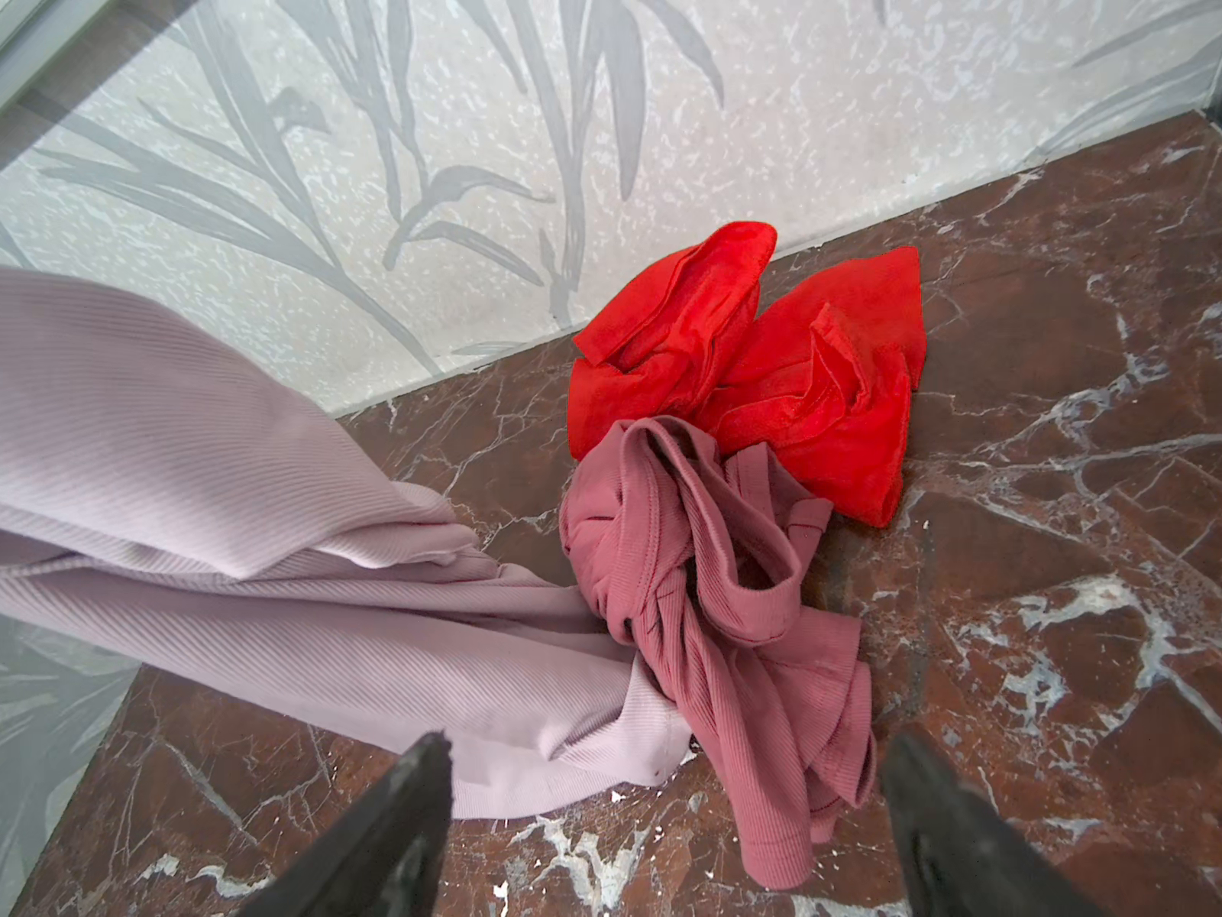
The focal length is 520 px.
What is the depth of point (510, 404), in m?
0.561
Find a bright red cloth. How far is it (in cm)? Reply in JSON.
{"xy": [804, 380], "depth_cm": 33.9}
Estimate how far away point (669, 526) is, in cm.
25.6
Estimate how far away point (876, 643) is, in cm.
29.6
